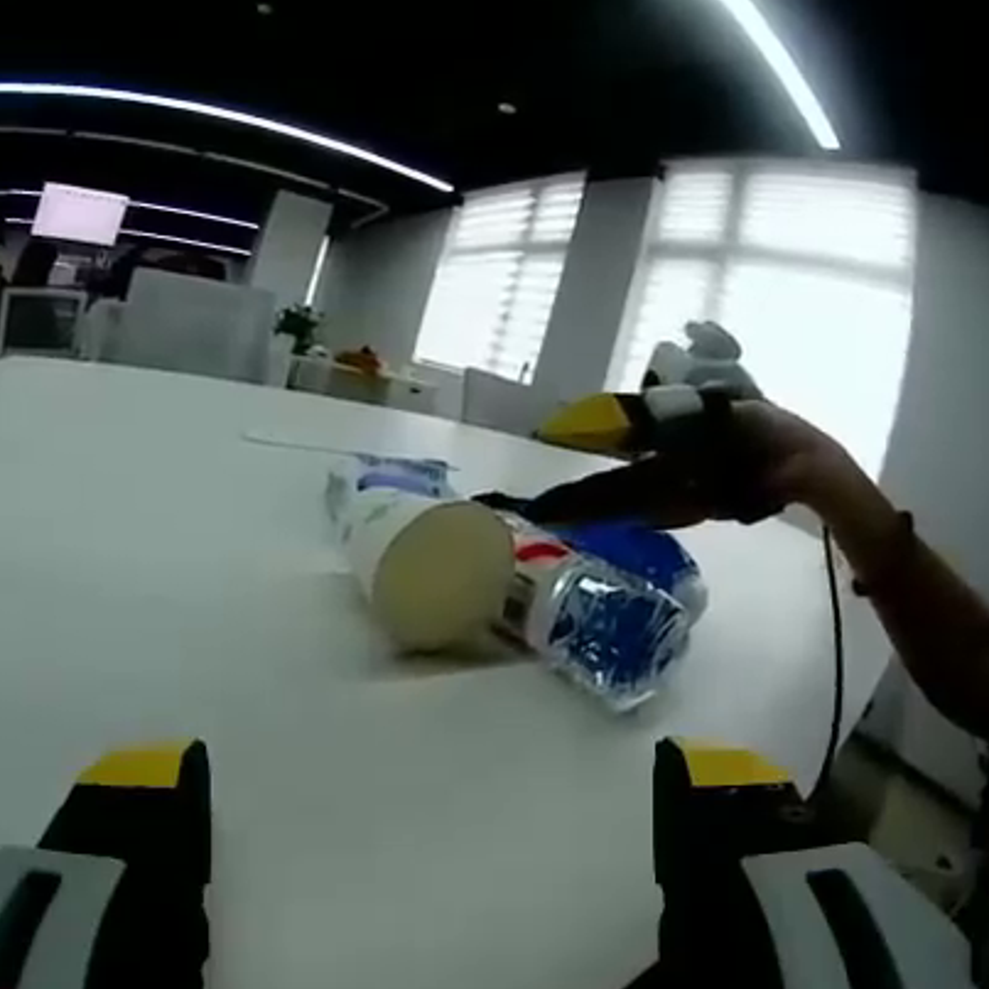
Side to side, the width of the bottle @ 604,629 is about 5.6 cm.
